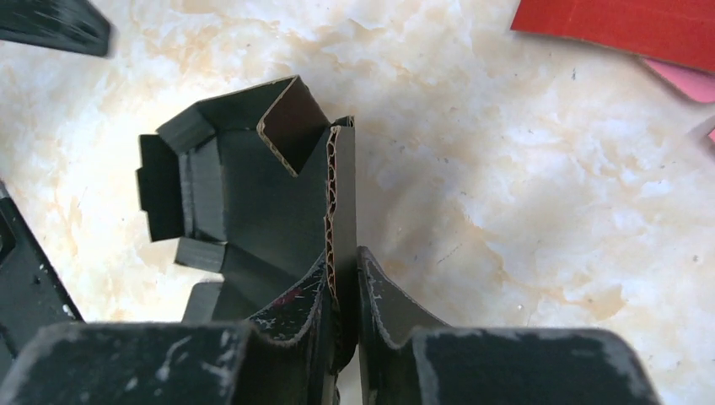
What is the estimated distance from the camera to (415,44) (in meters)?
0.233

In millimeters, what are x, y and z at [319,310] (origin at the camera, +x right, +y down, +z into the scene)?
(-10, 28, 97)

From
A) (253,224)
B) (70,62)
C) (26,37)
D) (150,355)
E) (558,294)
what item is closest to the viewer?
(150,355)

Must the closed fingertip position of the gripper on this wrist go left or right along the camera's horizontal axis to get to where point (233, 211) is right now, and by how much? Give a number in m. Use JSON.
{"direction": "left", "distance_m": 0.076}

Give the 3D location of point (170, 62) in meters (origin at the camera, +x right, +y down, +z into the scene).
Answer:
(-0.150, -0.114, 0.289)

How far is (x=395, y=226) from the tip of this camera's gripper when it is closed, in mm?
79

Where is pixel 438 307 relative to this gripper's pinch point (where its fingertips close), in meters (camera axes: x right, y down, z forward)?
(0.051, 0.039, 0.062)

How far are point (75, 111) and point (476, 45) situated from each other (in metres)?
0.332

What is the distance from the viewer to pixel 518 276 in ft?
0.659

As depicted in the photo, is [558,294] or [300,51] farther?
[300,51]

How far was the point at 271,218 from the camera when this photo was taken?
0.680ft

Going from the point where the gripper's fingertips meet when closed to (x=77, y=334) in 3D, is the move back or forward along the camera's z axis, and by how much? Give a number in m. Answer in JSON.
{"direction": "back", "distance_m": 0.116}

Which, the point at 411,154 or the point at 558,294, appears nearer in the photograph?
the point at 558,294

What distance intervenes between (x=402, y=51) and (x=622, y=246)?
0.170m

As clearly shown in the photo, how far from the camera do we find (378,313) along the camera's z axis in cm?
8.1

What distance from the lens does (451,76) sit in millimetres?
224

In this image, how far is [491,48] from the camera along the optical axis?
0.719 ft

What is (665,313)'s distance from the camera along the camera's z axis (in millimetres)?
180

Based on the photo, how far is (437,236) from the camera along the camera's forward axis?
216mm

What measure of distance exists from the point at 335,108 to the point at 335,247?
15.6 cm

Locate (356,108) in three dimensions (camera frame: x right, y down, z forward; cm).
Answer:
(-0.1, -6.3, 23.9)

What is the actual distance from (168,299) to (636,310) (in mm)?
292

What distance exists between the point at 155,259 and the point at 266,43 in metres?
0.180

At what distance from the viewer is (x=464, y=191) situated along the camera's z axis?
0.703ft

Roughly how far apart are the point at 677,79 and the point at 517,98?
0.075 meters

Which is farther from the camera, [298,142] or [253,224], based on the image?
[253,224]

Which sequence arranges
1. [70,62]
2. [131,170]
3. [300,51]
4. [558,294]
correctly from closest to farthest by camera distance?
1. [558,294]
2. [300,51]
3. [131,170]
4. [70,62]
